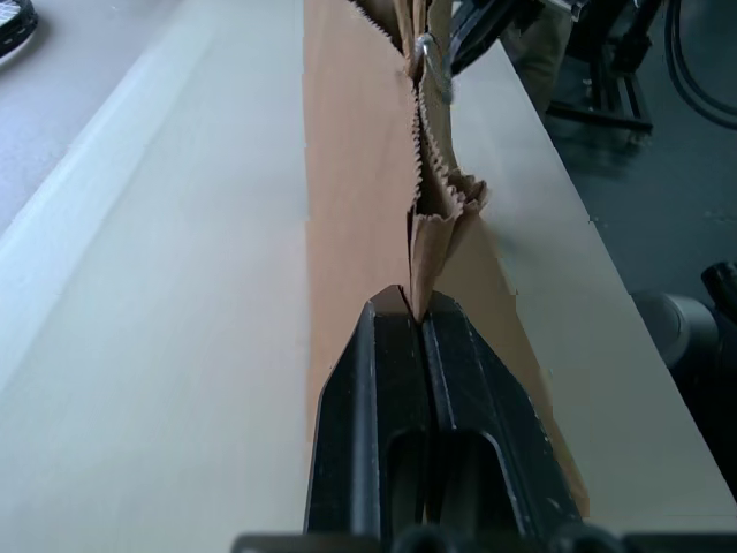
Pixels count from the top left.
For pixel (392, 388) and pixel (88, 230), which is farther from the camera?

That would be pixel (88, 230).

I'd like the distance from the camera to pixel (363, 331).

7.3 centimetres from the camera.

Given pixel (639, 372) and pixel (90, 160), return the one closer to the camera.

Pretty sure it's pixel (639, 372).

